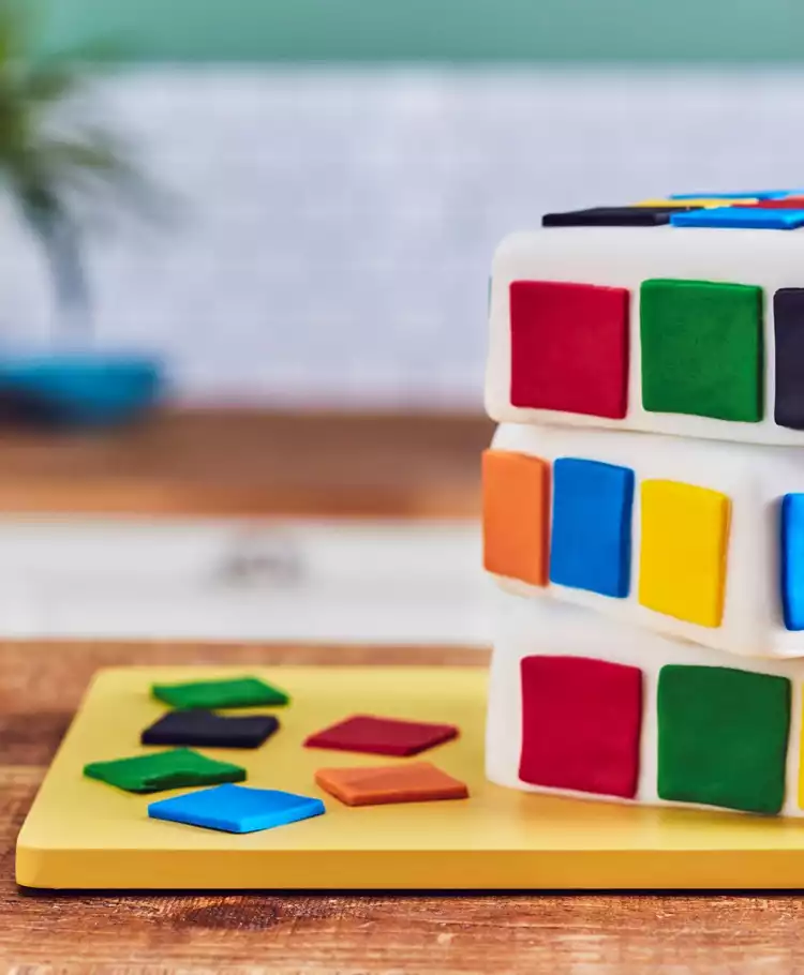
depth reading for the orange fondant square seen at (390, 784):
31 inches
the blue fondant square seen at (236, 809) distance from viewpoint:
30 inches
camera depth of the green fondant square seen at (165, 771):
31 inches
